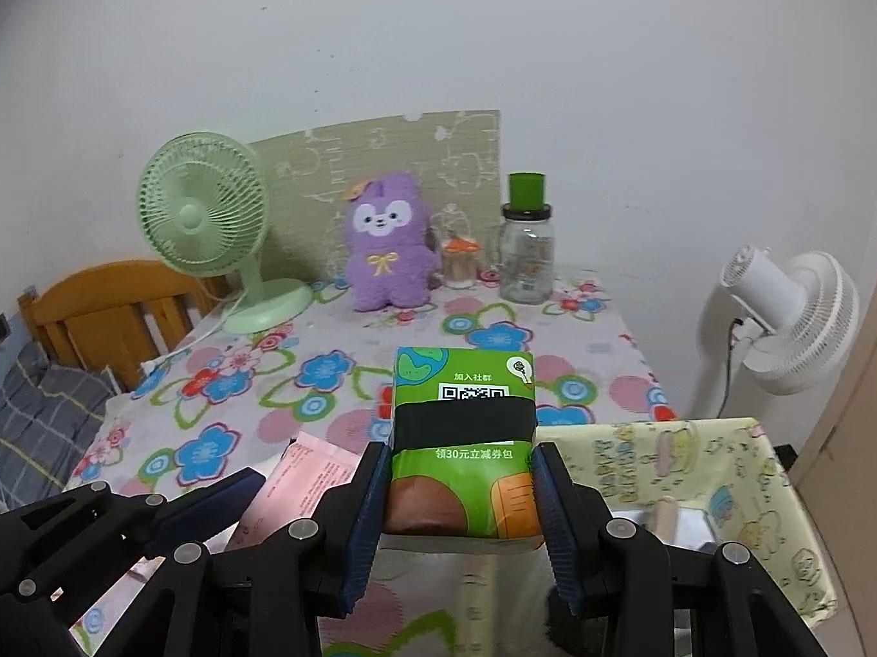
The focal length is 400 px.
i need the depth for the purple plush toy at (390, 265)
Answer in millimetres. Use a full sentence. The camera is separated from the purple plush toy at (390, 265) by 561 mm.
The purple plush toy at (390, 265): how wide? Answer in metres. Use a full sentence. To grasp the purple plush toy at (390, 265), the gripper must open about 0.120 m.
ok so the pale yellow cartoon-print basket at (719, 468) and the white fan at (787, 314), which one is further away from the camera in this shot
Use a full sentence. As for the pale yellow cartoon-print basket at (719, 468) and the white fan at (787, 314), the farther away is the white fan.
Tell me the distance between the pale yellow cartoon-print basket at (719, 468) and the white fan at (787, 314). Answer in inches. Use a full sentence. The real-world distance between the pale yellow cartoon-print basket at (719, 468) and the white fan at (787, 314) is approximately 19.4 in.
